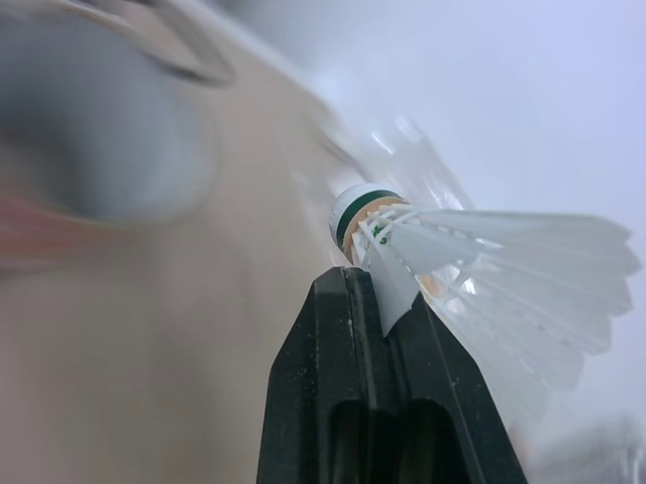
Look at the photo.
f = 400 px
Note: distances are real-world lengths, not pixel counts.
The straight-line distance between the spot at 433,333 and the spot at 400,350 is 0.7 cm.
The direct distance between the spot at 466,396 and the spot at 341,346 works out to 2.0 cm.
Along the camera's viewing axis, the spot at 329,329 is 6.5 cm out.
The camera's distance to the spot at 293,338 comes out to 6.7 cm.
From the look of it, the spot at 466,396 is 5.8 cm from the camera.
